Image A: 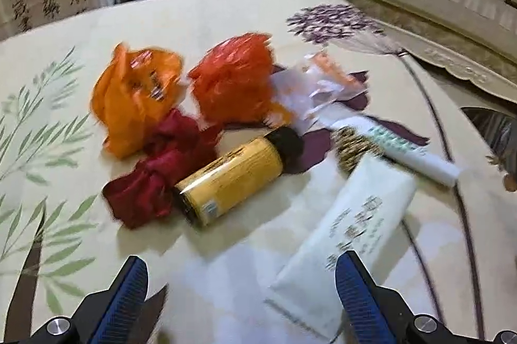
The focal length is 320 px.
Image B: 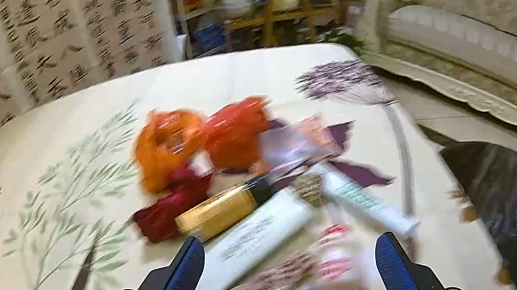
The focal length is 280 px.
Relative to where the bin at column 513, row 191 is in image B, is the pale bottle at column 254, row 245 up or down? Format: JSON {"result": "down"}
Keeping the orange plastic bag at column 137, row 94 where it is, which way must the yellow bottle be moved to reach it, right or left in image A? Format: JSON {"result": "left"}
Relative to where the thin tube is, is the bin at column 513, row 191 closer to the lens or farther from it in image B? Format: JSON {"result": "farther"}
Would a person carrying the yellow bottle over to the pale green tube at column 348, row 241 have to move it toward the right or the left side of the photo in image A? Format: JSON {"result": "right"}
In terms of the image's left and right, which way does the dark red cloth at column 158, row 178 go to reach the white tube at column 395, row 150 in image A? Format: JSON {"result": "right"}
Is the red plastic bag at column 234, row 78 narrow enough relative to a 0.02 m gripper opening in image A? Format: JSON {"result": false}
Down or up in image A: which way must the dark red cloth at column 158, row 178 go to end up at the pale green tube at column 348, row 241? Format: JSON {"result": "down"}
